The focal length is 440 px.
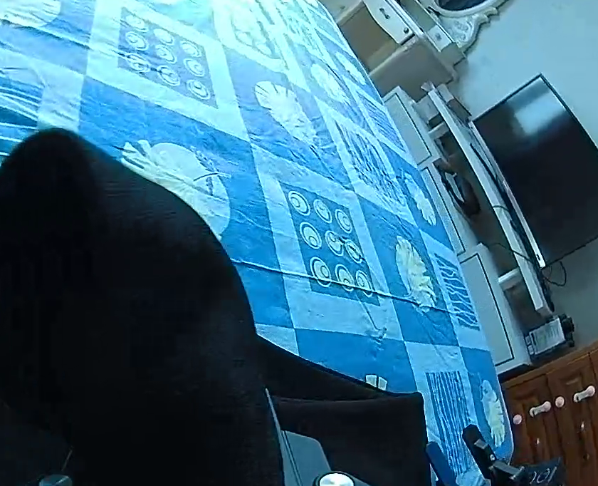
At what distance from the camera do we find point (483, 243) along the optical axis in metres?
1.89

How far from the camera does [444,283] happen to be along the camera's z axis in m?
0.83

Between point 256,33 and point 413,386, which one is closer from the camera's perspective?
point 413,386

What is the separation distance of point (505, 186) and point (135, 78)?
1.85 metres

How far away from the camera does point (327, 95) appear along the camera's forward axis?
2.890 feet

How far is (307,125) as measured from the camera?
0.70 meters

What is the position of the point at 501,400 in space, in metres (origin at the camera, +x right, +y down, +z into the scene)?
(0.444, 0.308, 0.814)

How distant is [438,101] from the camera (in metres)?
2.03

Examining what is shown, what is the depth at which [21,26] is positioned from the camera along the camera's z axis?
13.66 inches

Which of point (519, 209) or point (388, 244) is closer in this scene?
point (388, 244)

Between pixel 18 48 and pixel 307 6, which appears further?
pixel 307 6

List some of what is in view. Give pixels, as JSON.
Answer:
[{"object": "black pants", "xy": [119, 290]}]

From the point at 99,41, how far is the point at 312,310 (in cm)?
38.4

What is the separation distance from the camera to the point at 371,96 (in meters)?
1.19

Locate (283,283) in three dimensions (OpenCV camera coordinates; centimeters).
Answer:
(-1.5, 4.1, 43.8)

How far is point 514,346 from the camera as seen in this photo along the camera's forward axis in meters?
1.53

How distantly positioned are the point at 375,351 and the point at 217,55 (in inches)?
18.52

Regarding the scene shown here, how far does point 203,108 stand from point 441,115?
6.436 feet
